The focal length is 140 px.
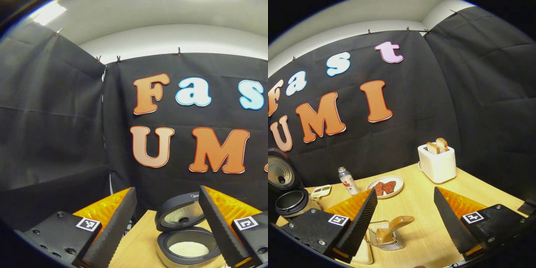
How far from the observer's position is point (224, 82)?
0.655 meters

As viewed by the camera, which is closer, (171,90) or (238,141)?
(238,141)

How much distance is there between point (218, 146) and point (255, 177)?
364mm

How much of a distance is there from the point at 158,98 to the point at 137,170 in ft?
1.991

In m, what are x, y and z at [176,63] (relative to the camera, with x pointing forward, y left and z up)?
(0.820, -0.279, 0.593)

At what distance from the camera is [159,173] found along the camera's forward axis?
2.806ft

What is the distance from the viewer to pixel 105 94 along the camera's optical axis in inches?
41.59

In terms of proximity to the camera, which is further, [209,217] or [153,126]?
[153,126]

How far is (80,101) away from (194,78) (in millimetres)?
785

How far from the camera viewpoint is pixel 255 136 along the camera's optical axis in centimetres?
55.1

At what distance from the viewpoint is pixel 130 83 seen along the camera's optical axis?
3.185ft

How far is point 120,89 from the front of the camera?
3.372ft

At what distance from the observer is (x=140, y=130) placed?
36.27 inches

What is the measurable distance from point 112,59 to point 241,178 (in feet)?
4.890

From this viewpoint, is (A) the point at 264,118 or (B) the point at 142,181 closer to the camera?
(A) the point at 264,118

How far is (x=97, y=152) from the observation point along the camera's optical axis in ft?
3.177

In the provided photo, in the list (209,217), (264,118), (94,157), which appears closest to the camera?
(209,217)

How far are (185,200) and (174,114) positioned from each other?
0.619 meters

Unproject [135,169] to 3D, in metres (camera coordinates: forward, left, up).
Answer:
(0.969, -0.006, -0.302)

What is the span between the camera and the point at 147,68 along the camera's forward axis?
0.918 meters

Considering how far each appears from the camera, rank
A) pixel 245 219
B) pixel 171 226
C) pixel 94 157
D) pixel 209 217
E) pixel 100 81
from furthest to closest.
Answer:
pixel 100 81
pixel 94 157
pixel 171 226
pixel 209 217
pixel 245 219

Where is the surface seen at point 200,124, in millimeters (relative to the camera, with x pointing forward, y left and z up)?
(723, -392, 68)

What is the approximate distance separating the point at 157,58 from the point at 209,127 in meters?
0.720
